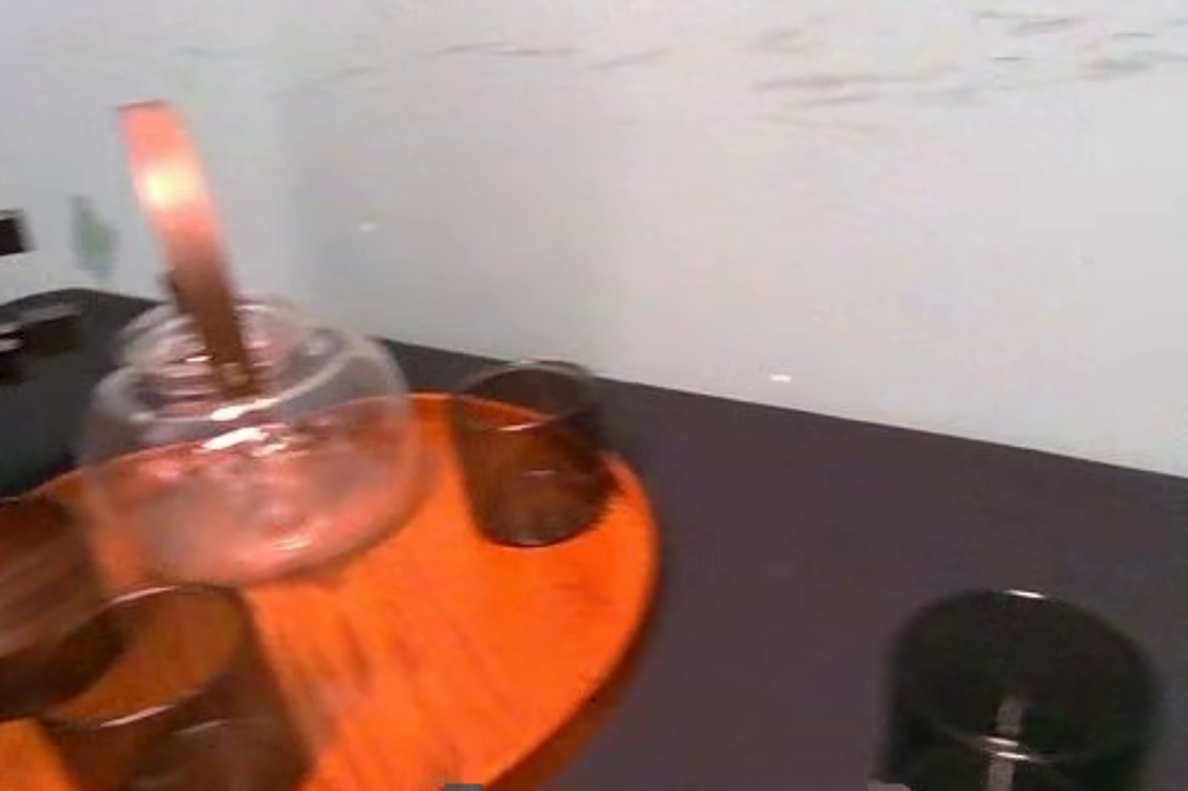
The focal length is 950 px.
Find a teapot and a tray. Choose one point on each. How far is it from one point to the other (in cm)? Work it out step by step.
Teapot: at (245, 457), depth ≈ 36.4 cm
Tray: at (467, 634), depth ≈ 35.6 cm
Difference across the image ≈ 11.1 cm
Depth difference = 36.4 − 35.6 = 0.8 cm
Distance = √(difference across the image² + depth difference²) = √(11.1² + 0.8²) = 11.1 cm
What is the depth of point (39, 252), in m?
0.866
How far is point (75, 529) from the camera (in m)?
0.342
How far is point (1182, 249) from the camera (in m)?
0.377
